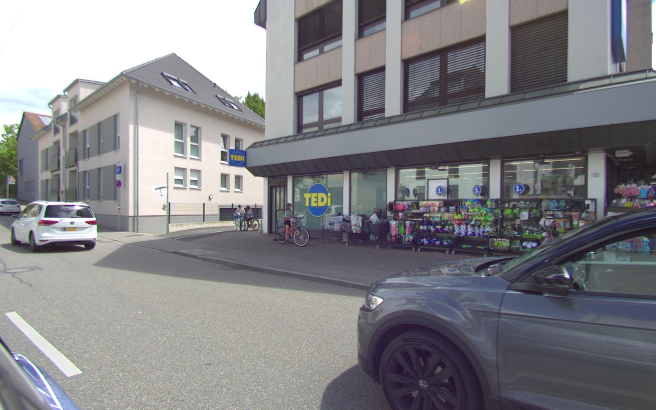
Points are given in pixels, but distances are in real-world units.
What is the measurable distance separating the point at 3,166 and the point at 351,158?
3116 inches

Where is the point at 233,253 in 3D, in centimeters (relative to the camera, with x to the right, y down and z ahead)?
(-303, 150, 1140)

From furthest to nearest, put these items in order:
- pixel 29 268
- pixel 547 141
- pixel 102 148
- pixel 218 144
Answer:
1. pixel 218 144
2. pixel 102 148
3. pixel 29 268
4. pixel 547 141

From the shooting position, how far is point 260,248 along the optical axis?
1230cm

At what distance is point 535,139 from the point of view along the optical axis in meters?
8.07

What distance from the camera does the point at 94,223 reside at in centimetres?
1165

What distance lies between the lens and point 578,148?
7813 mm

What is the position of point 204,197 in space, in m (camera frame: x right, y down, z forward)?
(-8.66, -0.50, 25.07)

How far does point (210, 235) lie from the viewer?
55.1 ft

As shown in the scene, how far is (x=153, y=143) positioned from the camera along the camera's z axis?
21196 mm

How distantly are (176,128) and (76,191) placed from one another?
1014 cm

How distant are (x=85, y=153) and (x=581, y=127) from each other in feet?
97.1

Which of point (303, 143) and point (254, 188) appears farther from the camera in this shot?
point (254, 188)

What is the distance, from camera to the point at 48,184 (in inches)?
1367

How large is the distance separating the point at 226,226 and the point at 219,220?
4408 mm

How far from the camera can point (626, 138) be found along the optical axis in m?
7.16

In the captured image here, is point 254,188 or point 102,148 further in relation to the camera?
point 254,188

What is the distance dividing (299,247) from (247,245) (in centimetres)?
247

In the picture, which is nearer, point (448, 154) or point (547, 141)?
point (547, 141)

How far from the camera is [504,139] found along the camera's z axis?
845 centimetres

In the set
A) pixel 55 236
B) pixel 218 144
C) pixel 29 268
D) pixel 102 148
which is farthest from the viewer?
pixel 218 144

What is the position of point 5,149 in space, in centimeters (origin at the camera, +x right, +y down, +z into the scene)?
(-5920, -997, 6561)

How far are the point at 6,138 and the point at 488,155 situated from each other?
295 feet
